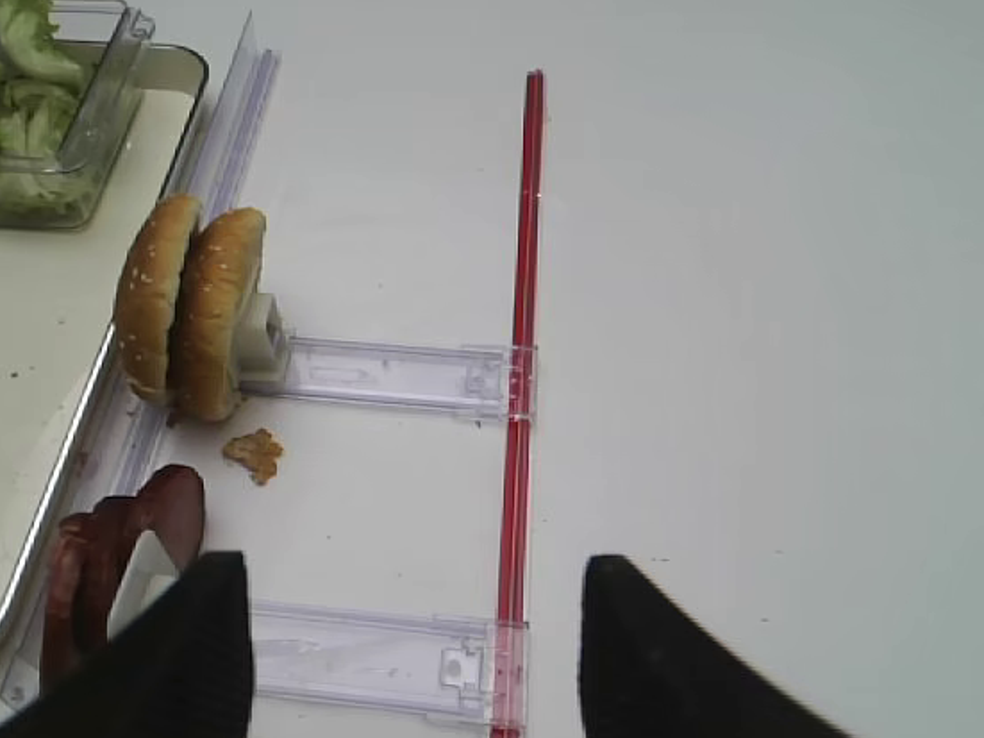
| lateral correction for the crumb | left: 7 cm |
| lateral correction for the patties | left: 10 cm |
| remaining stroke from the fingertips to the patties | 16 cm |
| the crumb along-axis distance ahead of gripper | 24 cm |
